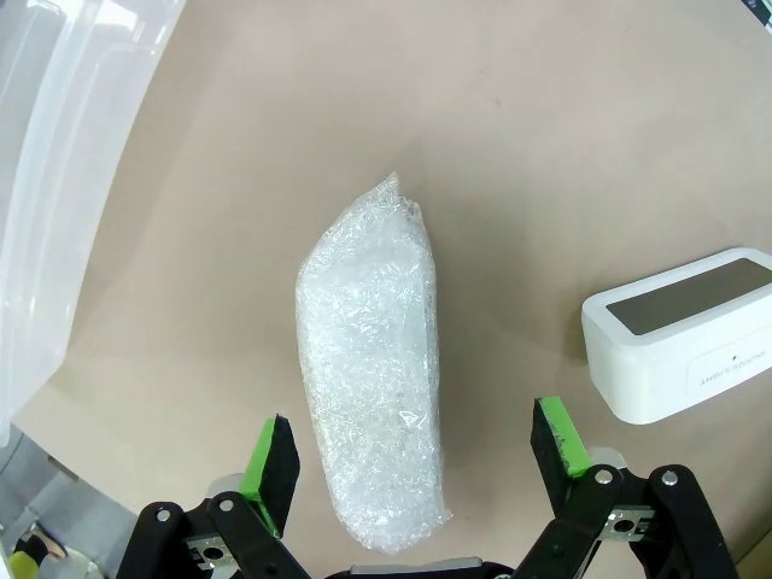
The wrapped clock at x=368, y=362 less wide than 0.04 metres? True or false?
False
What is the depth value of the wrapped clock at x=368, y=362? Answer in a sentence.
In camera coordinates, the wrapped clock at x=368, y=362 has a depth of 17.1 centimetres.
